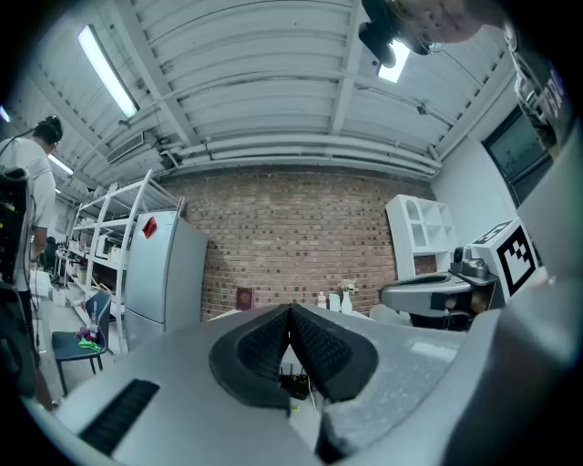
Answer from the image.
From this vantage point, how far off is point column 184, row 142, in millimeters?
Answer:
1412 mm, roughly.
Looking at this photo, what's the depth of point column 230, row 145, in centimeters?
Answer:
It's roughly 139.7 cm from the lens.
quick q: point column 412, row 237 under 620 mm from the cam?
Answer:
Nope.
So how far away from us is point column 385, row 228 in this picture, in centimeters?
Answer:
Approximately 153.5 cm.
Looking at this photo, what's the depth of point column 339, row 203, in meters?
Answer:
It's roughly 1.624 m from the lens.
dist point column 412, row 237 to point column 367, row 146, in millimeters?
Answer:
I'd say 1180 mm.
